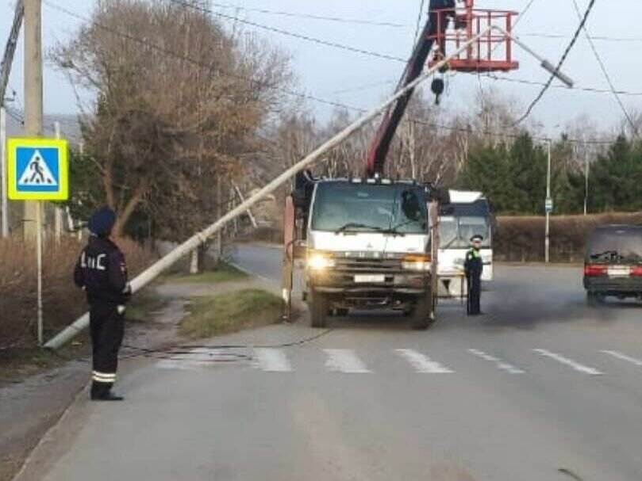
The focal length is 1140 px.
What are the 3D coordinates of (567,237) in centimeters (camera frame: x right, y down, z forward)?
(1515, -19, 6983)

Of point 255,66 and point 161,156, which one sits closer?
point 161,156

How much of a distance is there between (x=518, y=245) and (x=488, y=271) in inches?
1455

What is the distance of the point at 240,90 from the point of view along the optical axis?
1864 inches

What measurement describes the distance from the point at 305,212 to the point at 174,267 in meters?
27.0

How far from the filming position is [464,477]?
809cm

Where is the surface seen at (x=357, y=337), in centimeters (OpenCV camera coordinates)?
(67, 178, 2079)

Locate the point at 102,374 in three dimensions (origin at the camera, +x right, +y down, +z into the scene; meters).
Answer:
(-2.21, 1.36, 11.58)

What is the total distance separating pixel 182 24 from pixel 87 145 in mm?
8327

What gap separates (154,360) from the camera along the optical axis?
1613 cm

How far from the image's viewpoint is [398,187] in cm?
2196

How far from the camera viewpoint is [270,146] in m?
51.9

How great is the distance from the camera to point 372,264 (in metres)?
21.3

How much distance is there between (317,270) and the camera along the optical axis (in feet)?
70.1

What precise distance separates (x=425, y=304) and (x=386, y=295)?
101 cm

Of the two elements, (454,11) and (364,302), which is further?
(454,11)

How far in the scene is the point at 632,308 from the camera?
30.8 m

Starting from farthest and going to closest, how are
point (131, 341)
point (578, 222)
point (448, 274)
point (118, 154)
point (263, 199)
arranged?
point (578, 222) > point (118, 154) > point (448, 274) > point (263, 199) > point (131, 341)

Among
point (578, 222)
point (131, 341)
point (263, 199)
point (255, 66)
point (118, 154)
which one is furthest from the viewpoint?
point (578, 222)

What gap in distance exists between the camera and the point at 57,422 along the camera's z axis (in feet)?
34.1

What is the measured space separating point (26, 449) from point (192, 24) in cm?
4122

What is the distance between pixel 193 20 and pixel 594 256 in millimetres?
24000

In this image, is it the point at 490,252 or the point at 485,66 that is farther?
the point at 490,252
